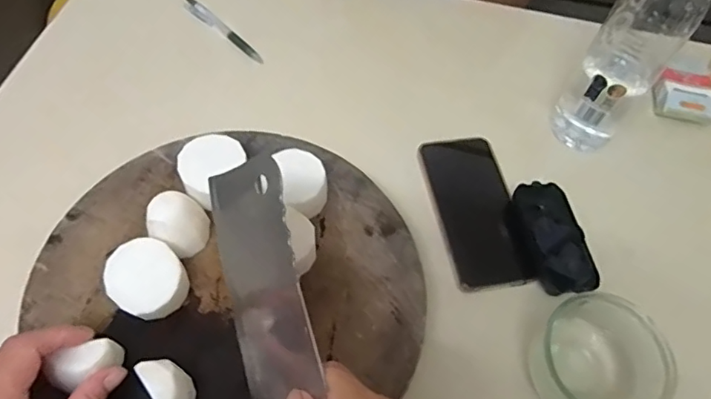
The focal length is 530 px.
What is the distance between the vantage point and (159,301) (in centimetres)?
38.6

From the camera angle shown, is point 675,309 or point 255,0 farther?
point 255,0

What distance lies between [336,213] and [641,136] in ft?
1.275

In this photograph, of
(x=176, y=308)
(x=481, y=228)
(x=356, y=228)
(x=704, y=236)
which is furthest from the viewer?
(x=481, y=228)

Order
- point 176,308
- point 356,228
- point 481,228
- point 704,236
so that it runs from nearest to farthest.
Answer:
point 176,308 → point 356,228 → point 704,236 → point 481,228

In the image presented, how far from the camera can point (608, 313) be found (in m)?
0.439

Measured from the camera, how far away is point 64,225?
0.441 m

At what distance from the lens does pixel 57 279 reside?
42.0cm

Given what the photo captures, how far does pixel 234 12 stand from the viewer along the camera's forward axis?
0.752 metres

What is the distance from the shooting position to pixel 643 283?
0.525 m

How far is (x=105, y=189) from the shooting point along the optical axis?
18.16 inches

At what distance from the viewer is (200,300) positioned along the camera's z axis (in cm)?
41.8

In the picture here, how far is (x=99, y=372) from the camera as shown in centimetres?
35.0

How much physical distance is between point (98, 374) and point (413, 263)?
247 millimetres

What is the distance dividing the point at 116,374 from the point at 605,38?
1.696ft

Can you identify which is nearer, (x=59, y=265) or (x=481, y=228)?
(x=59, y=265)

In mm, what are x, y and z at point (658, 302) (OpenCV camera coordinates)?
(292, 99, 507)

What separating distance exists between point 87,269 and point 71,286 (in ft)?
0.056

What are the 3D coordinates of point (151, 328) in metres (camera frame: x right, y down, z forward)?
(-0.157, 0.099, 0.407)

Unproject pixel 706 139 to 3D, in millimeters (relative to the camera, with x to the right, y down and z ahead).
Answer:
(389, -67, 584)

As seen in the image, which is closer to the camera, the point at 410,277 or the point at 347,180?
the point at 410,277

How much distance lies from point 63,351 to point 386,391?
224 millimetres

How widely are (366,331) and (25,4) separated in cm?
110.4
